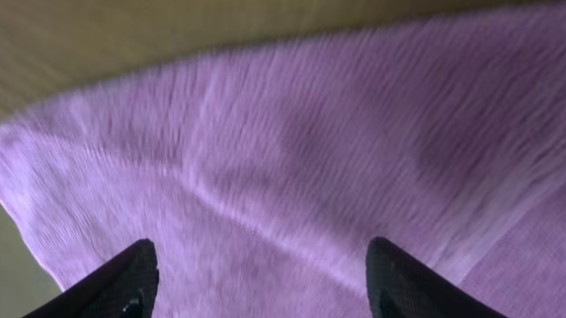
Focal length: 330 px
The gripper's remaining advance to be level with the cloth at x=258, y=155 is 6.5 centimeters.
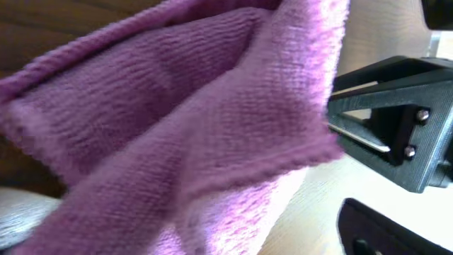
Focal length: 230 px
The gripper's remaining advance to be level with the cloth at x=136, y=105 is 1.2 centimeters.
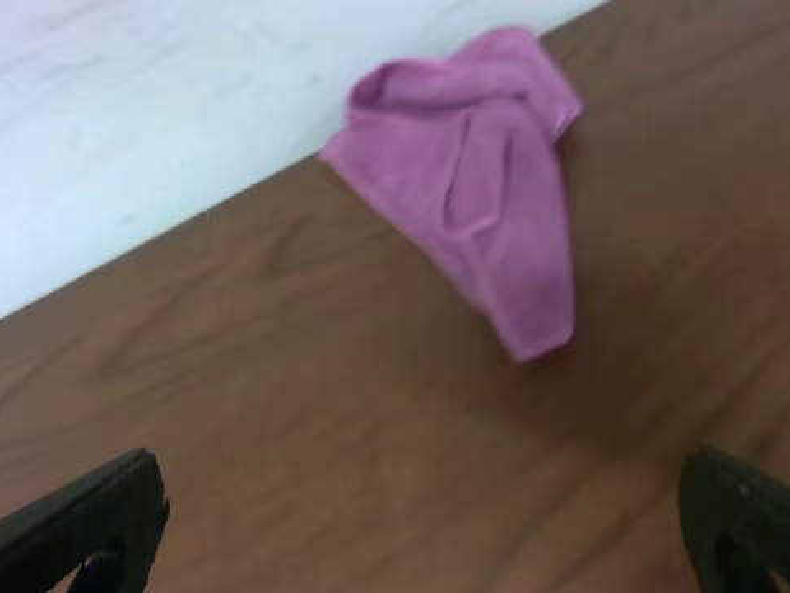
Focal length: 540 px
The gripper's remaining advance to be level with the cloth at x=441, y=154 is 27.8 centimeters.
